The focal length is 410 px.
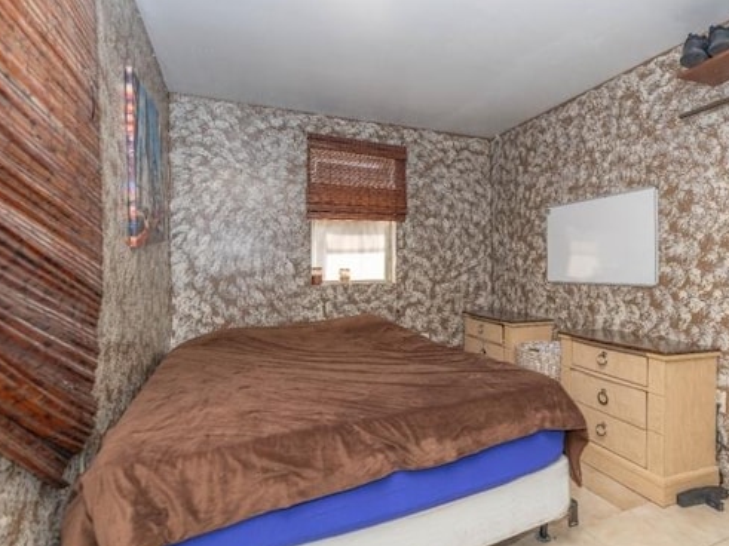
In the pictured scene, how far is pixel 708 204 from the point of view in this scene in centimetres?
212

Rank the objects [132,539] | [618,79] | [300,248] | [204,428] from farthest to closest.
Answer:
[300,248] → [618,79] → [204,428] → [132,539]

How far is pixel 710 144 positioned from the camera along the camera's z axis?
6.93 ft

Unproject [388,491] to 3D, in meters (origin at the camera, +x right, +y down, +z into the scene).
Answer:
(0.09, 0.74, 1.41)

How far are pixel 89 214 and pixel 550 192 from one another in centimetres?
320

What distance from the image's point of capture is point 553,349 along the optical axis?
300 centimetres

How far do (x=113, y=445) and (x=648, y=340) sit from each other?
8.67 feet

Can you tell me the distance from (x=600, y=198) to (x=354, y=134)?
2147 millimetres

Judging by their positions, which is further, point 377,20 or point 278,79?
point 278,79

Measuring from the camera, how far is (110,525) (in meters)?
1.14

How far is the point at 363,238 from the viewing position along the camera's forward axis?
3903 mm

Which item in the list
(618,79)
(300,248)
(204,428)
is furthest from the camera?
(300,248)

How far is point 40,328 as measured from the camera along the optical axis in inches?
44.7

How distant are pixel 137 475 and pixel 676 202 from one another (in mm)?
2903

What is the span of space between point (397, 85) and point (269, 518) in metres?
2.76

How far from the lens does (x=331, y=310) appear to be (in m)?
3.74

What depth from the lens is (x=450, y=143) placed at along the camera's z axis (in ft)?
13.3

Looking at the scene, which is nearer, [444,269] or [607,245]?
[607,245]

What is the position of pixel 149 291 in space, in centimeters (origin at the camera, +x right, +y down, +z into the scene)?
(-118, 10, 245)

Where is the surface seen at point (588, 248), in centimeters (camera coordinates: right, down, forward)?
(171, -19, 297)

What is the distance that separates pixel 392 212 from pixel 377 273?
594 mm

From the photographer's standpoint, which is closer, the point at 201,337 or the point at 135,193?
the point at 135,193

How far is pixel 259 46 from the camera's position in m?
2.53
